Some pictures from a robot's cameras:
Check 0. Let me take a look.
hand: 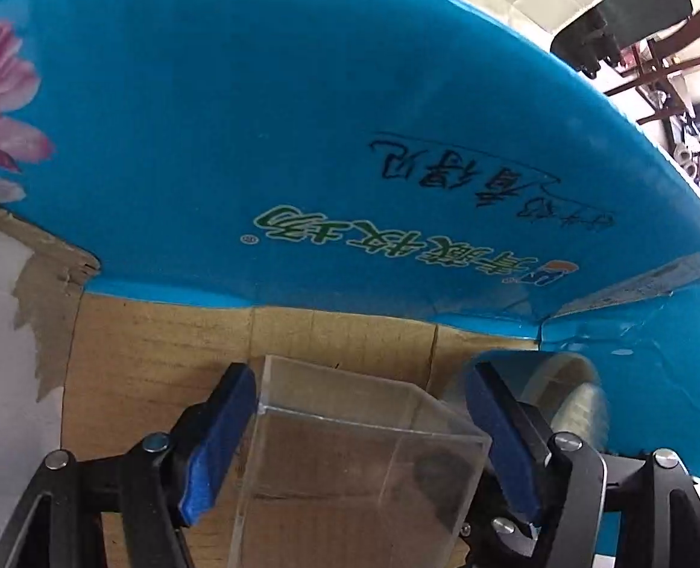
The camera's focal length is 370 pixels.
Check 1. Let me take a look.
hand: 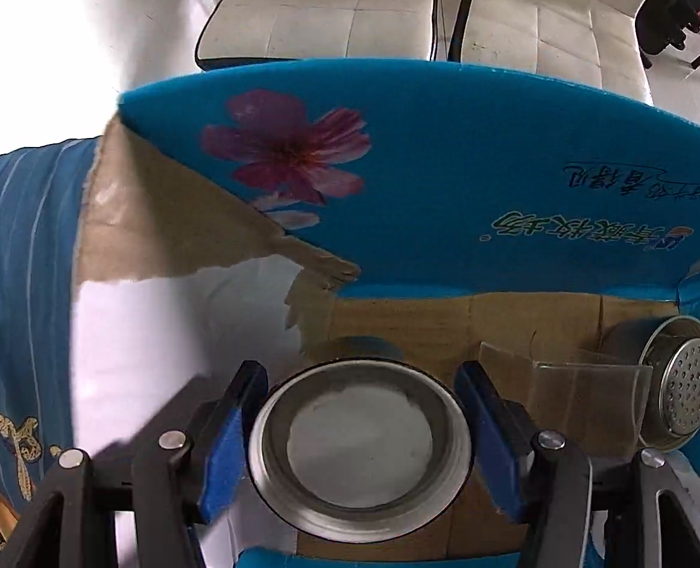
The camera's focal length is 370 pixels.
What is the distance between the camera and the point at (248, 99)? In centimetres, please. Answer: 7.8 cm
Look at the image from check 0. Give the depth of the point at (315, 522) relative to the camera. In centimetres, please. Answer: 14.3 cm
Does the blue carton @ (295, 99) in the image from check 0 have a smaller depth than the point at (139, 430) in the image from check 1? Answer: yes
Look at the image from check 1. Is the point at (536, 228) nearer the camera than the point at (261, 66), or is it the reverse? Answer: the point at (261, 66)
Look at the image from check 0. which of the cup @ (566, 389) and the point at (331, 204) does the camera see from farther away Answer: the cup @ (566, 389)
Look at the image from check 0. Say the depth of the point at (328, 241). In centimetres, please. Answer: 9.2 cm
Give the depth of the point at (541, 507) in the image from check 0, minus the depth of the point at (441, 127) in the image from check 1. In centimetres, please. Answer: -2.9 cm
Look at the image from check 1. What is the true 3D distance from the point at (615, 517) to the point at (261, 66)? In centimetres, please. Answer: 13.4 cm
